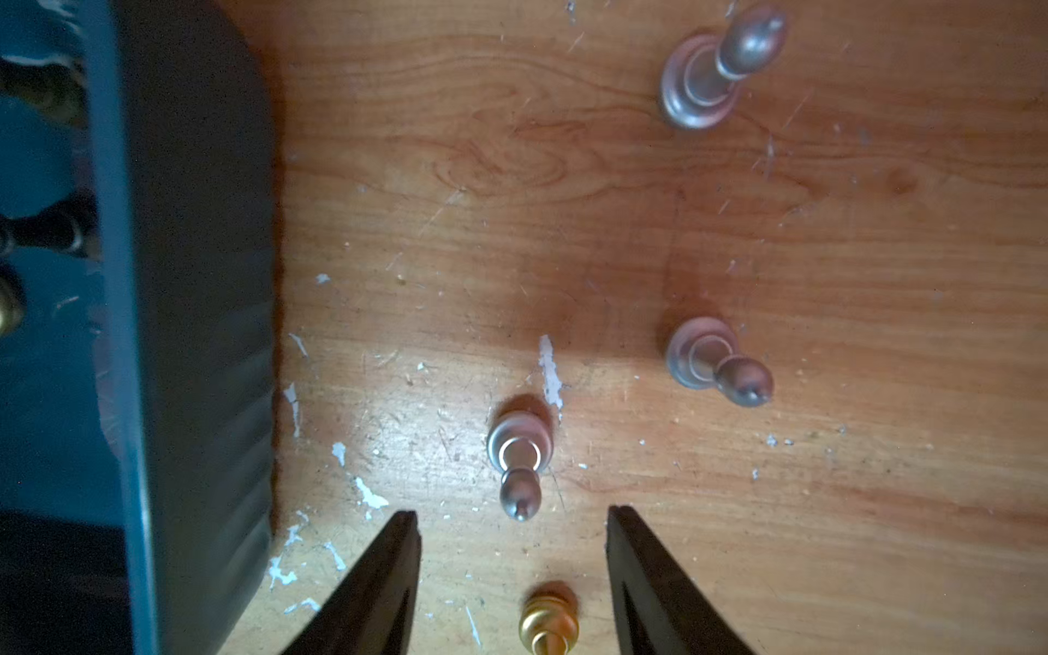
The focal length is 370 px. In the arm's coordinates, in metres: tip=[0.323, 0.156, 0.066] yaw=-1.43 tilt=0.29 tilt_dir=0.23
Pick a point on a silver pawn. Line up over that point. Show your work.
Silver pawn: at (518, 454)
Spot straight below the gripper: (516, 485)
Error right in the picture ≈ 0.000 m
Error up in the picture ≈ -0.001 m
Picture right, in the arm's axes = (cos(yaw), sin(yaw)) = (cos(-1.43), sin(-1.43)) = (0.140, -0.990)
Picture up, in the arm's axes = (-sin(yaw), cos(yaw)) = (0.990, 0.140)
Move = error right · picture right + error up · picture up = 0.000 · (0.140, -0.990) + (-0.001) · (0.990, 0.140) = (-0.001, 0.000) m
Target = tip + move = (0.323, 0.156) + (-0.001, 0.000) = (0.322, 0.156) m
Distance to move = √((-0.001)² + 0.000²) = 0.001 m
Lined up to begin with (within 0.02 m)? 0.001 < 0.02, so yes
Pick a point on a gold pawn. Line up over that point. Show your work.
Gold pawn: at (547, 624)
Spot straight below the gripper: (516, 485)
Error right in the picture ≈ 0.013 m
Error up in the picture ≈ -0.080 m
Picture right, in the arm's axes = (cos(yaw), sin(yaw)) = (cos(-1.43), sin(-1.43)) = (0.140, -0.990)
Picture up, in the arm's axes = (-sin(yaw), cos(yaw)) = (0.990, 0.140)
Move = error right · picture right + error up · picture up = 0.013 · (0.140, -0.990) + (-0.080) · (0.990, 0.140) = (-0.077, -0.024) m
Target = tip + move = (0.323, 0.156) + (-0.077, -0.024) = (0.246, 0.132) m
Distance to move = √((-0.077)² + (-0.024)²) = 0.081 m
Lined up to begin with (within 0.02 m)? 0.081 ≥ 0.02, so no
